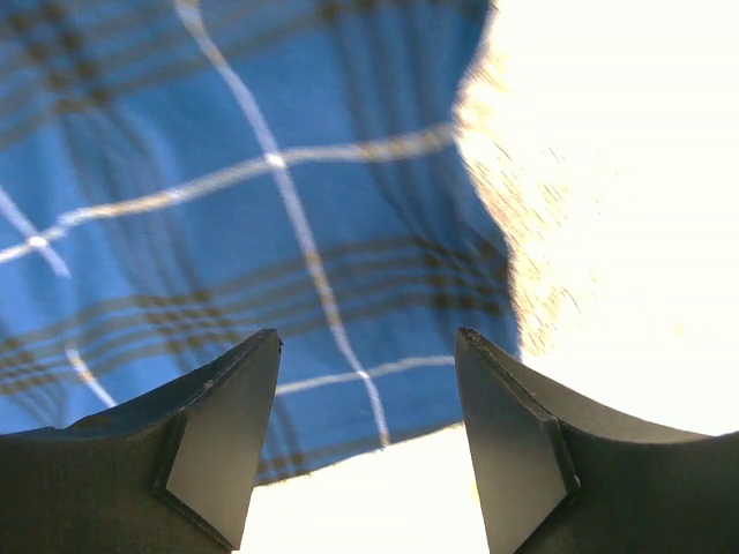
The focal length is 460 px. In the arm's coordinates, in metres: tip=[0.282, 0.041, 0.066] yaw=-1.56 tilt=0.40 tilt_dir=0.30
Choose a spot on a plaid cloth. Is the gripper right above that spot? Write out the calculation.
Plaid cloth: pixel (226, 170)
Spot straight below the gripper: (382, 268)
Gap right in the image: about -0.063 m
Gap up in the image: about 0.042 m
Image right, in the arm's axes = (cos(yaw), sin(yaw)) = (cos(-1.56), sin(-1.56)) = (0.011, -1.000)
Image up, in the arm's axes = (-sin(yaw), cos(yaw)) = (1.000, 0.011)
Move = gap right * image right + gap up * image up = -0.063 * (0.011, -1.000) + 0.042 * (1.000, 0.011) = (0.041, 0.063) m
Goal = tip + move = (0.282, 0.041) + (0.041, 0.063) = (0.323, 0.104) m
Length of the move = sqrt(0.041^2 + 0.063^2) = 0.075 m
Lined up (within 0.02 m)? 0.075 >= 0.02, so no
